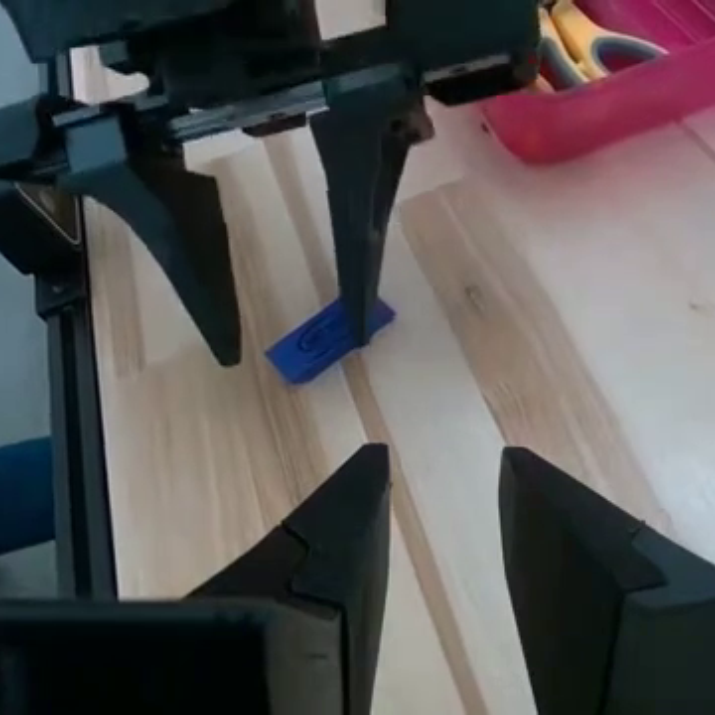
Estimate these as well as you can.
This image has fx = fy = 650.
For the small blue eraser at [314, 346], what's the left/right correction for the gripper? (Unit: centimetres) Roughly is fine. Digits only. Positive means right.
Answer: -4
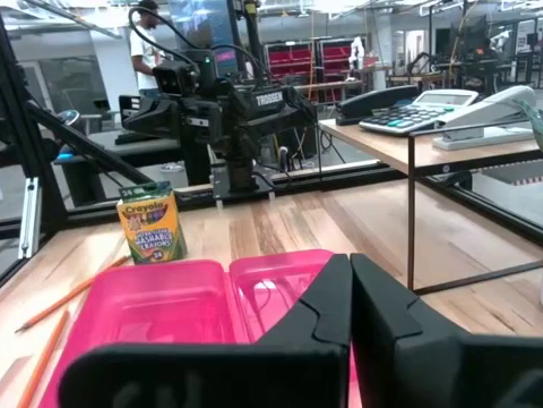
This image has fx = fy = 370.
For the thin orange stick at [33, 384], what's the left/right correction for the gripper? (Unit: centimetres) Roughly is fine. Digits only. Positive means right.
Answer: -26
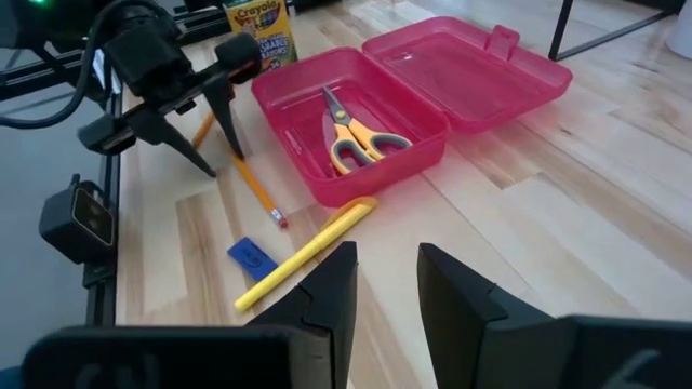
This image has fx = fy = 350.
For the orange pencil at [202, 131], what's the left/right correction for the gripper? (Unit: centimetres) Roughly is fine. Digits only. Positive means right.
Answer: -19
